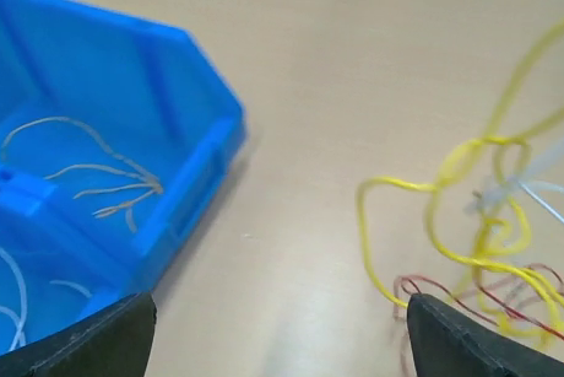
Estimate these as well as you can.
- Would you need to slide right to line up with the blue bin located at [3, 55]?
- No
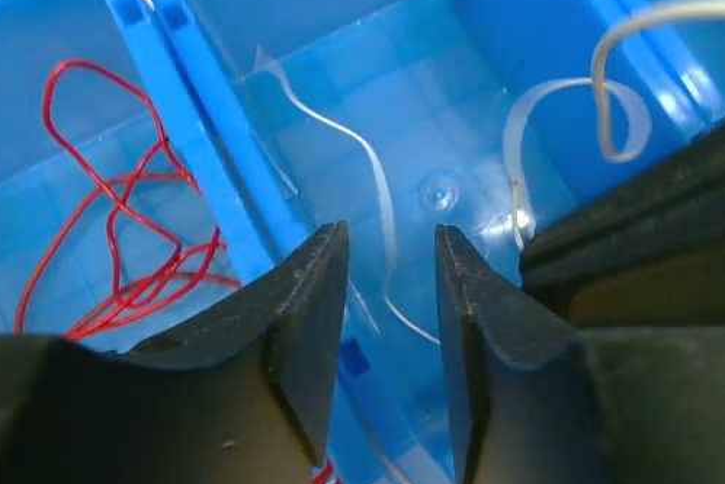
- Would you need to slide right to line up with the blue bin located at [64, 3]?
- No
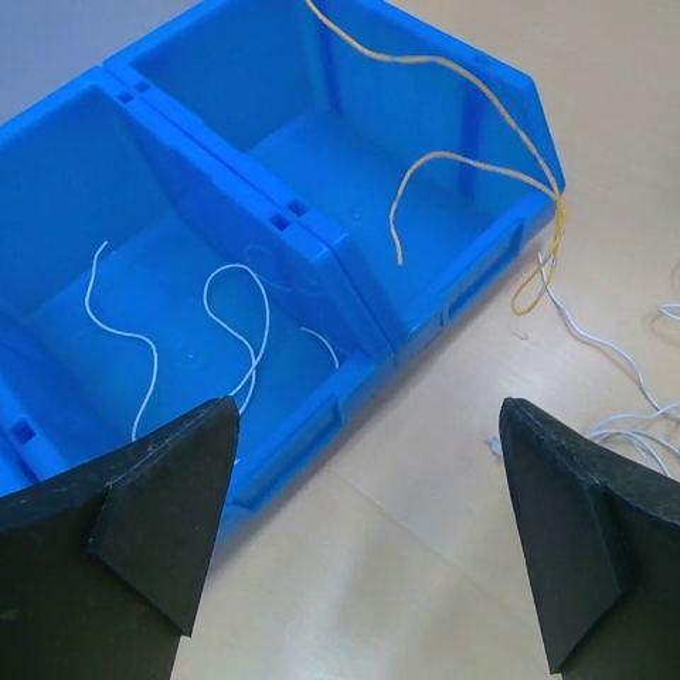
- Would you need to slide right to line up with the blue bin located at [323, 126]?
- No
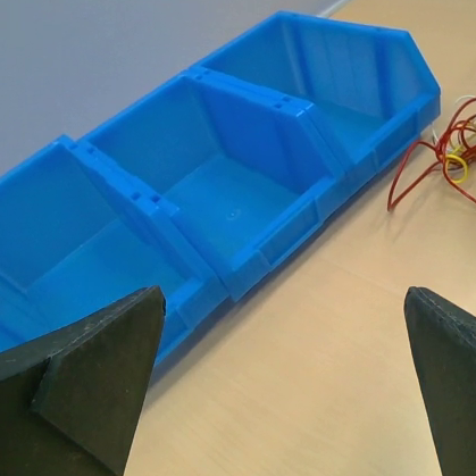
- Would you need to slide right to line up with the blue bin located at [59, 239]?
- No
